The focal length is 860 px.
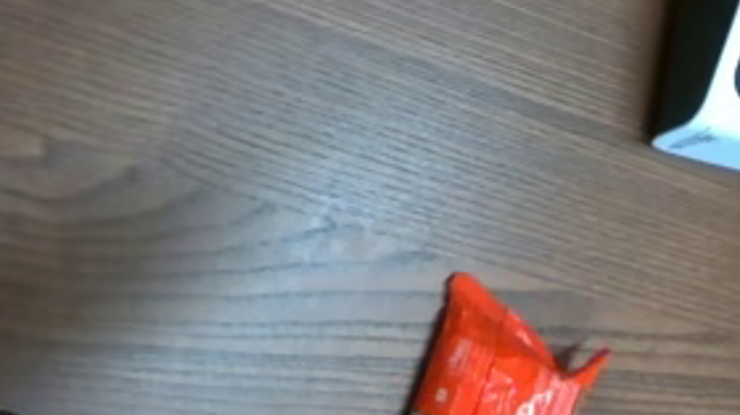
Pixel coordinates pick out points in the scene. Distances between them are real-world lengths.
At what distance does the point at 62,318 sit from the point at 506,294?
0.691 feet

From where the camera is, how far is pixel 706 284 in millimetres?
480

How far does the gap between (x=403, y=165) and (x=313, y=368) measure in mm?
108

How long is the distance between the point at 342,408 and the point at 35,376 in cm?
13.6

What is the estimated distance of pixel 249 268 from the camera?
0.41m

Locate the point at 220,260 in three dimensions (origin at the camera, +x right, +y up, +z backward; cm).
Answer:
(-6.7, -2.4, -41.1)

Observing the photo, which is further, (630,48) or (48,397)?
(630,48)

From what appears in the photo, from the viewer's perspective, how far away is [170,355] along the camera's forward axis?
40.6 centimetres

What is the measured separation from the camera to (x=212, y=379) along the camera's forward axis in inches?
16.16

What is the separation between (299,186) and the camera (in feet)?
1.38

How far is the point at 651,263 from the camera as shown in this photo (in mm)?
469

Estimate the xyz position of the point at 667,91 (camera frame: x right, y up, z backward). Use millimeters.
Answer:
(162, 63, -450)

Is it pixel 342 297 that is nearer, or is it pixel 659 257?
pixel 342 297

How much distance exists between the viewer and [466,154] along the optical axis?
0.44m

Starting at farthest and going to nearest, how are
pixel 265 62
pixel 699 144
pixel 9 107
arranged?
pixel 699 144 > pixel 265 62 > pixel 9 107

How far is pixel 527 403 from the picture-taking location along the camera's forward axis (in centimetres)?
40.2

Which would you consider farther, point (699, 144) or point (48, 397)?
point (699, 144)

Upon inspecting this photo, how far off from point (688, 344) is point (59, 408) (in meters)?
0.33

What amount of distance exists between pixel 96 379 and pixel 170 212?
7.9cm

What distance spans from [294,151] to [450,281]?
102 mm

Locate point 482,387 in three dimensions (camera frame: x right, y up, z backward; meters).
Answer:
(0.054, -0.084, -0.406)

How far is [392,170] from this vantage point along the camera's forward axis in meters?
0.43

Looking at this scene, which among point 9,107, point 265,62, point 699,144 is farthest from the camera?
point 699,144
